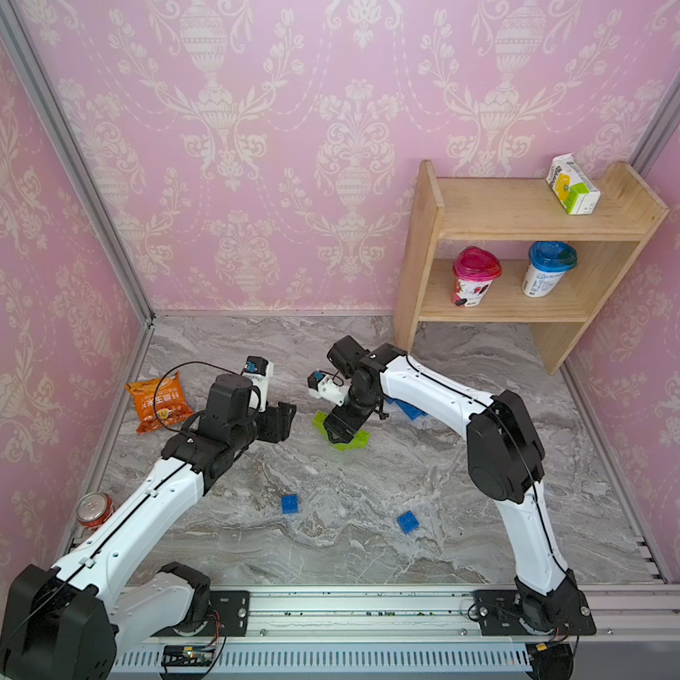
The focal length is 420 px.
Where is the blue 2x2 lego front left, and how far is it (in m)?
(290, 503), 0.868 m
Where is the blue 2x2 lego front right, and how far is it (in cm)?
(408, 522), 83.9 cm
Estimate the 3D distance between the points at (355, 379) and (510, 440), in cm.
26.4
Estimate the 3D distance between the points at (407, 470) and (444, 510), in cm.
10.9
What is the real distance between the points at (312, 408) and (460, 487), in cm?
37.8
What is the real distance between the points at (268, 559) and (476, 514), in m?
0.431
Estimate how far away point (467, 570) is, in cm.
80.2
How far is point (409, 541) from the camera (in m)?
0.836
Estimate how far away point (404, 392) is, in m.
0.663
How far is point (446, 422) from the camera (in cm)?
61.6
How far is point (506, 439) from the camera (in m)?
0.593
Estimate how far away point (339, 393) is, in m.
0.861
